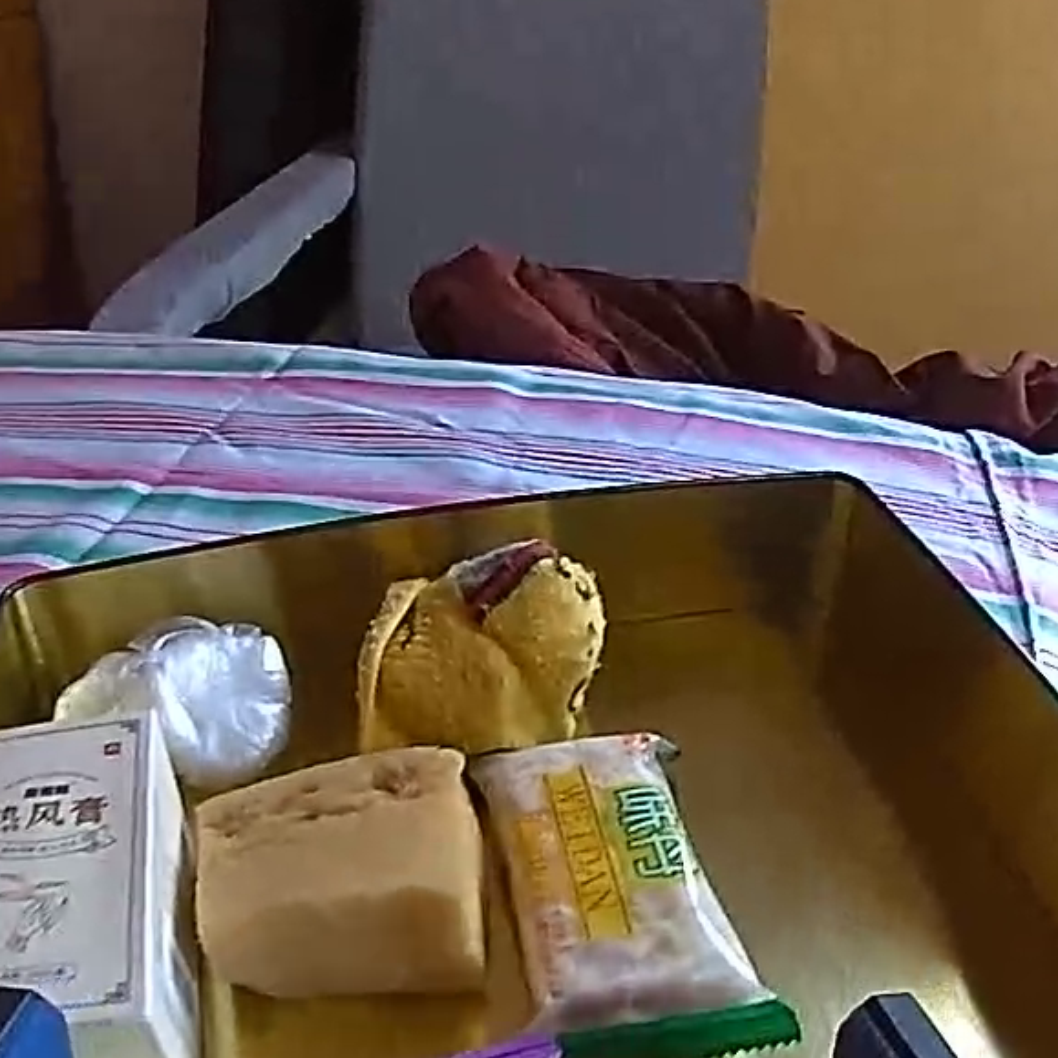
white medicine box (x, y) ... [55, 894]
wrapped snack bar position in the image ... [620, 894]
